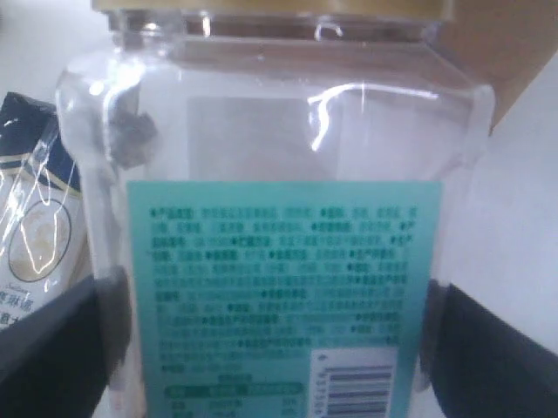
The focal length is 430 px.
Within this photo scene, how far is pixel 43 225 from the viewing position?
8.97 inches

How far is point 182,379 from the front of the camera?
0.217ft

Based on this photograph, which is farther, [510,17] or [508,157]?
[508,157]

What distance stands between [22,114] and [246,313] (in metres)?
0.241

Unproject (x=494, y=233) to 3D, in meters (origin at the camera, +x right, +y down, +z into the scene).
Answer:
(0.113, 0.022, 0.226)

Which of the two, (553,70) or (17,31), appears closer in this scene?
(553,70)

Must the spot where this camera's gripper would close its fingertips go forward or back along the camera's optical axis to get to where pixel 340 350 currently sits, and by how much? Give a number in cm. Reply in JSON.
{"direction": "back", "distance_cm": 5.3}

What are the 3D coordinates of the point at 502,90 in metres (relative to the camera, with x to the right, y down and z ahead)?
(0.109, -0.049, 0.211)

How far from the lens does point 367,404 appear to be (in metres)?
0.064

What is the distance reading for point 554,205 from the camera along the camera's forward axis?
0.229m

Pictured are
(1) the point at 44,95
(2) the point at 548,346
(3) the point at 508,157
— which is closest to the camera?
(2) the point at 548,346

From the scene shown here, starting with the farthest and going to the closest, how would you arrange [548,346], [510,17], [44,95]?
[44,95] → [548,346] → [510,17]

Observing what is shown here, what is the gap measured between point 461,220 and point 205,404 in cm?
20.0

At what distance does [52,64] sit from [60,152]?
9.7 cm

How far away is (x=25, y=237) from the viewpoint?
0.227m

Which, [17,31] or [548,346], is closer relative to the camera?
[548,346]

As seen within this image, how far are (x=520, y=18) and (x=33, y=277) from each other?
9.91 inches

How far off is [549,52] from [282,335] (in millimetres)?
179

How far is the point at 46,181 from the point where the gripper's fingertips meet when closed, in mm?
172

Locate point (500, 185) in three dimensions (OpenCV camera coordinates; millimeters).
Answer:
(121, -3, 236)

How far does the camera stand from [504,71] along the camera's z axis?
19.9 cm

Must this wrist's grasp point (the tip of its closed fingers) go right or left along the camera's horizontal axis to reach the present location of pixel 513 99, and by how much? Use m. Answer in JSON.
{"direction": "right", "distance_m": 0.118}

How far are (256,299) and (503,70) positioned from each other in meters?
0.184

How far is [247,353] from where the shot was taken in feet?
0.214

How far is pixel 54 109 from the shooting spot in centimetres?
25.2

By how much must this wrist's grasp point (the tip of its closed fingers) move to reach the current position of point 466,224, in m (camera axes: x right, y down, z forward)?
(0.101, -0.014, 0.109)

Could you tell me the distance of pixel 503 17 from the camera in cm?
17.2
